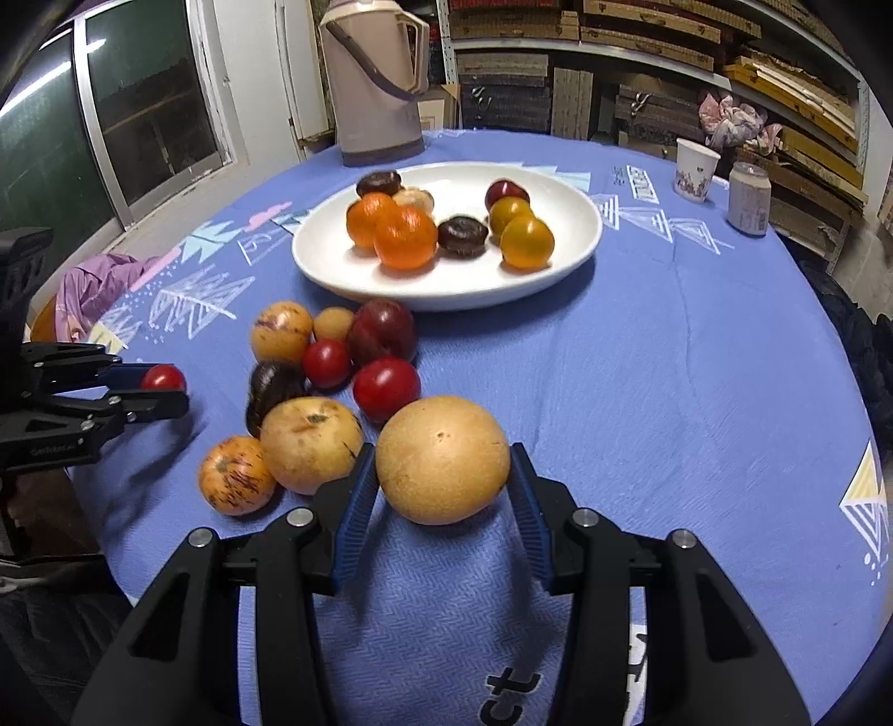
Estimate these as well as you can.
1. Would the paper cup sit on the right once the photo is rotated through 180 degrees?
no
2. I want a half-size crop that excludes the paper cup. Which half do I discard, left or right?
right
3. With equal real widths, which would appear wider in the image: the paper cup or the tan round fruit @ x=441, y=452?
the tan round fruit
4. For a loop over y counting up from 0 in top-left-origin pixel coordinates, which is reached first, the paper cup or the tan round fruit @ x=441, y=452?
the paper cup
